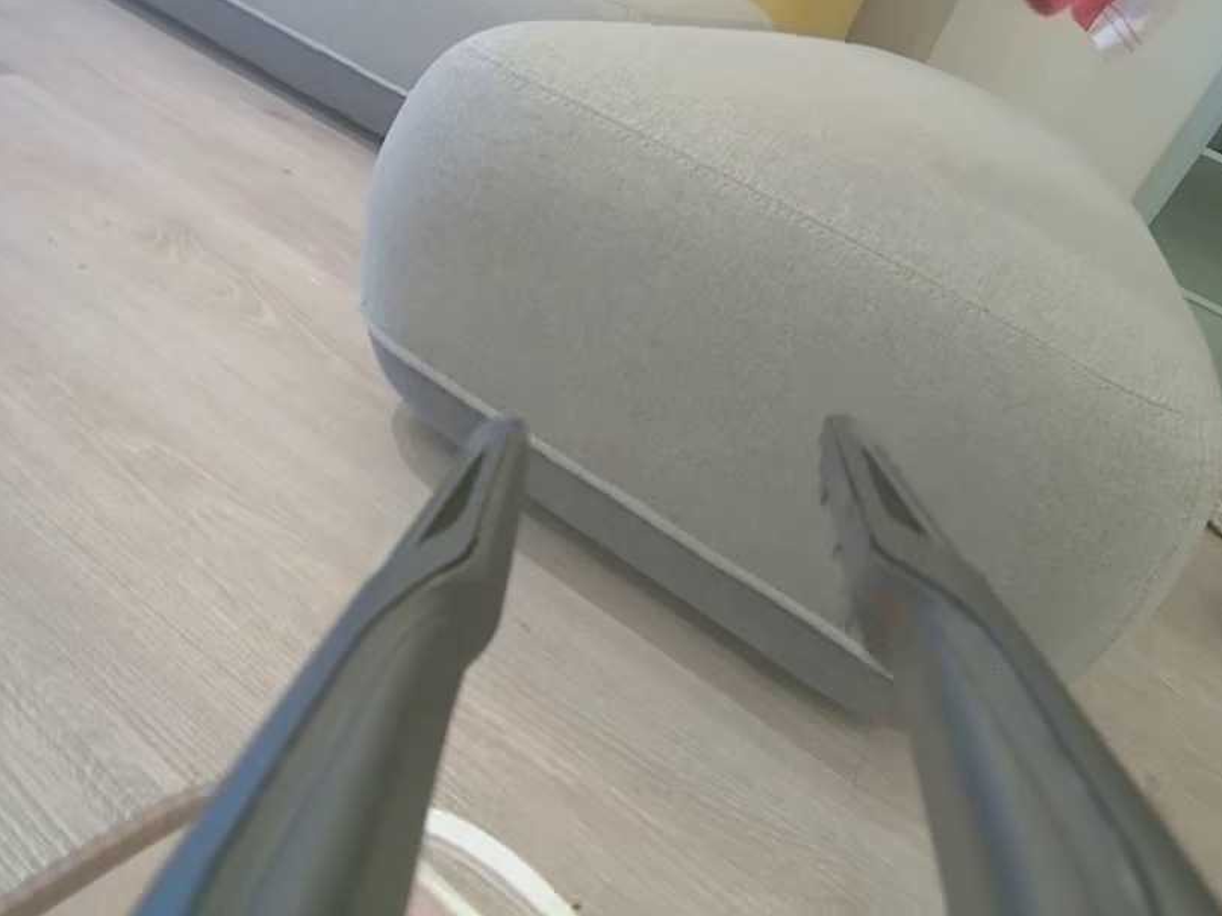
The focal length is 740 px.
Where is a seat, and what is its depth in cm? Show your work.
Location: (792, 252)
Endpoints: (427, 72), (1174, 579)
Size in the image = √((1174 - 427)² + (579 - 72)²) = 903 px
Physical size ≈ 57.0 cm
Distance = focal length × physical size / size in the image = 740 × 57.0 / 903 = 46.7 cm
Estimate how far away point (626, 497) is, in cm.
51.5
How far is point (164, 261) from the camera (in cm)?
73.9
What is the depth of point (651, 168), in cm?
45.3
